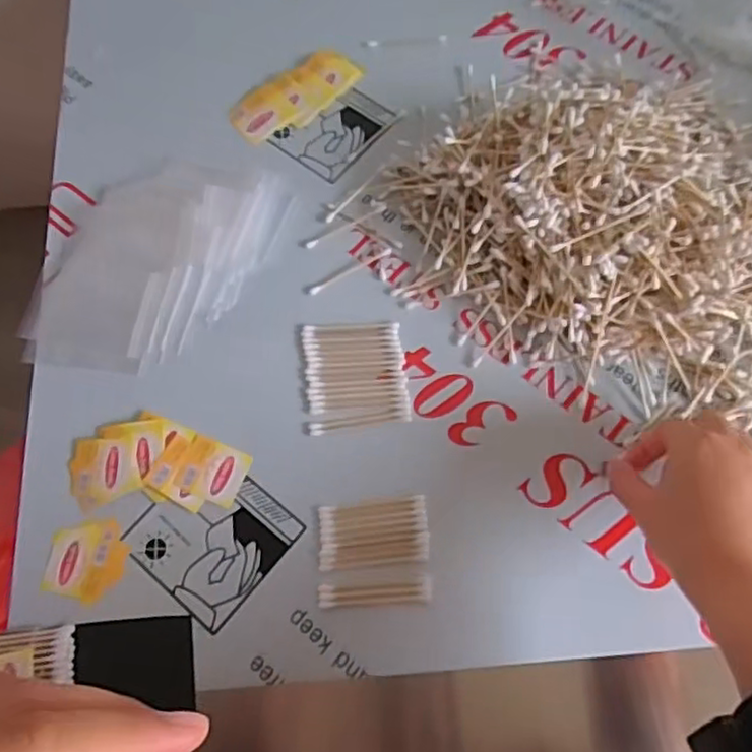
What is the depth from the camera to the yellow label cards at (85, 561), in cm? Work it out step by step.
Edges: (47, 560), (126, 560)
Physical span parallel to the image plane: about 5.2 cm
Apparent span = 126 - 47 = 79 px
Focal length: about 670 px
Depth = focal length * physical span / apparent span = 670 * 5.2 / 79 = 44.1 cm
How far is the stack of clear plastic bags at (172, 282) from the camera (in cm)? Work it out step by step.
Edges: (31, 359), (284, 185)
Physical span parallel to the image plane: about 24.0 cm
Apparent span = sqrt((284 - 31)^2 + (359 - 185)^2) = 307 px
Depth = focal length * physical span / apparent span = 670 * 24.0 / 307 = 52.4 cm
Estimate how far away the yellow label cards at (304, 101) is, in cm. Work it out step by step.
Edges: (238, 133), (353, 61)
Physical span parallel to the image plane: about 11.9 cm
Apparent span = sqrt((353 - 238)^2 + (133 - 61)^2) = 136 px
Depth = focal length * physical span / apparent span = 670 * 11.9 / 136 = 58.6 cm
